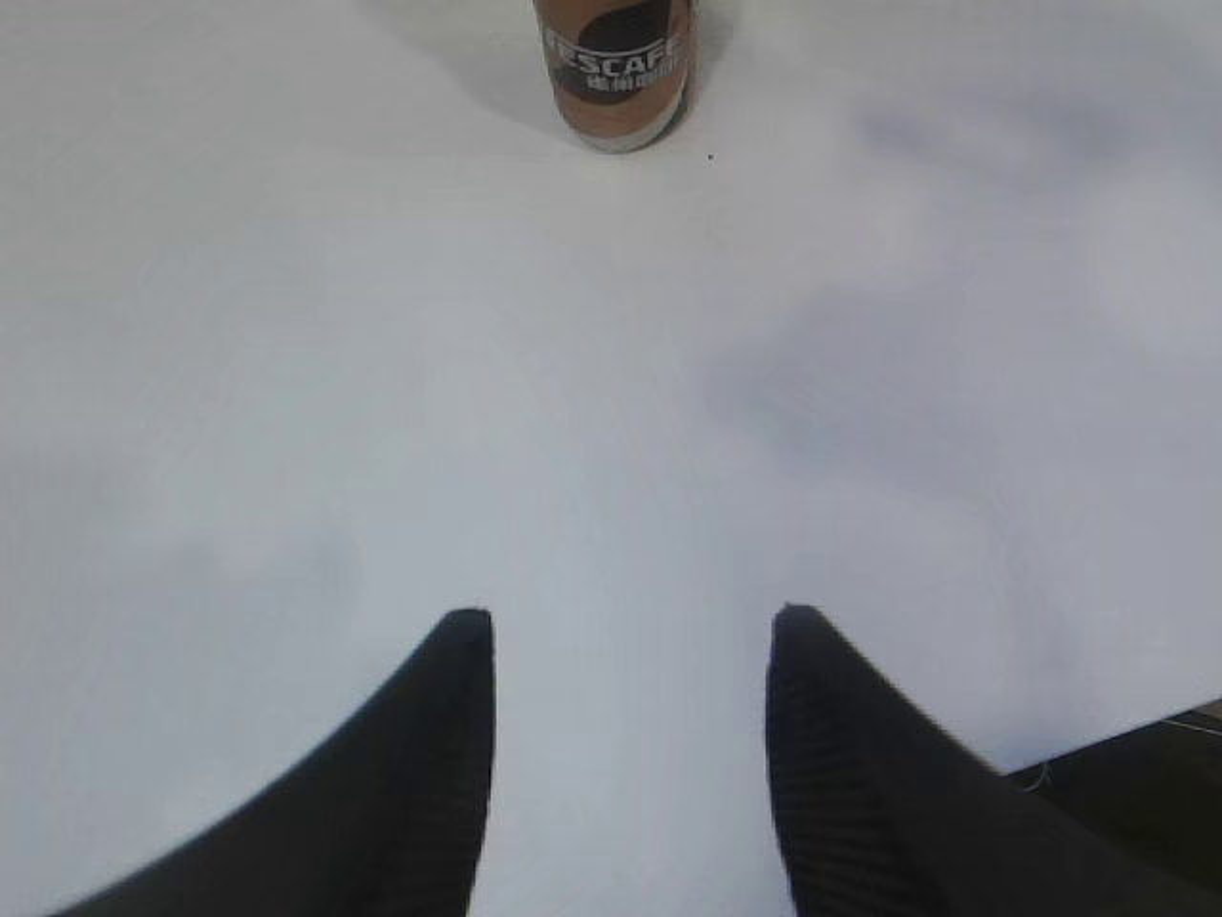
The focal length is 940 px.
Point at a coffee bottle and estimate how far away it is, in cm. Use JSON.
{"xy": [615, 65], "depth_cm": 32.5}
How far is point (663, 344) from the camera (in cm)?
36.3
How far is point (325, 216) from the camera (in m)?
0.386
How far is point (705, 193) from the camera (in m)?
0.378
